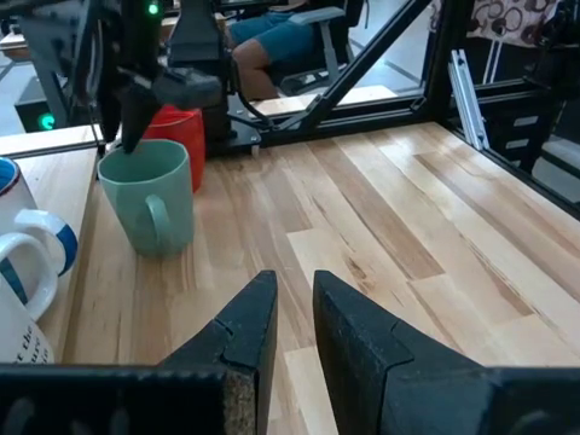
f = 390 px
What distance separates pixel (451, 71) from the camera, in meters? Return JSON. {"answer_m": 0.601}
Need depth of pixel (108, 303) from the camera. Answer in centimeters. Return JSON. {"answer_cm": 35.4}
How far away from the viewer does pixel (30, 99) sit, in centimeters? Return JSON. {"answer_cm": 175.3}
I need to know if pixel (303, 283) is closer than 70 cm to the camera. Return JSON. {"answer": true}
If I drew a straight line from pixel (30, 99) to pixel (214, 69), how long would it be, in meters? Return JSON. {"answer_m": 1.734}
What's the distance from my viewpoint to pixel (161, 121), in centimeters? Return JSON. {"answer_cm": 44.9}
